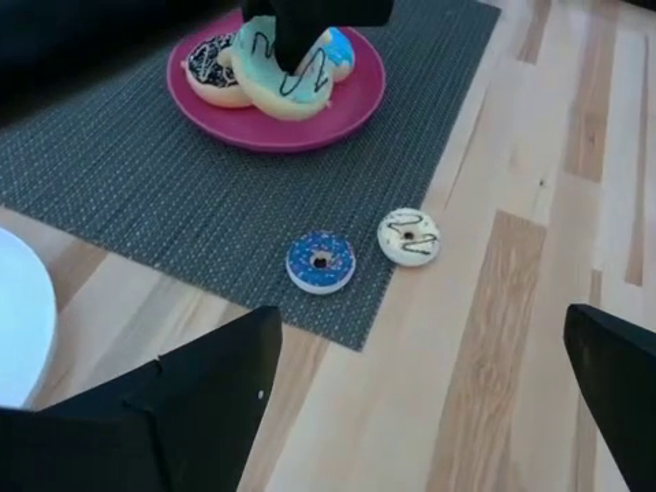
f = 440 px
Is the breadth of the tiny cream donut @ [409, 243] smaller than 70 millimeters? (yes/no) yes
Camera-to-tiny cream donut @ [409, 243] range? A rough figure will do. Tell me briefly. 336 millimeters, roughly.
